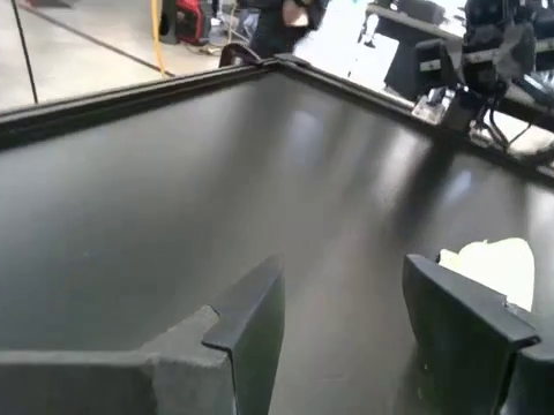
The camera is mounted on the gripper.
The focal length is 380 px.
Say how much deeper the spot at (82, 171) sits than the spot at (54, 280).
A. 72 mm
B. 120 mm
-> B
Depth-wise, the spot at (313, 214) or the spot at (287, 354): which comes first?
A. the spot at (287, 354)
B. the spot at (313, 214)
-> A
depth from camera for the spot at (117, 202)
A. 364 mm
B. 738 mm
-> A
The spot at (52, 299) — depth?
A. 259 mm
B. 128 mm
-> A
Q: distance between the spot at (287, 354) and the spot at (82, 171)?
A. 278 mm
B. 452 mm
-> A
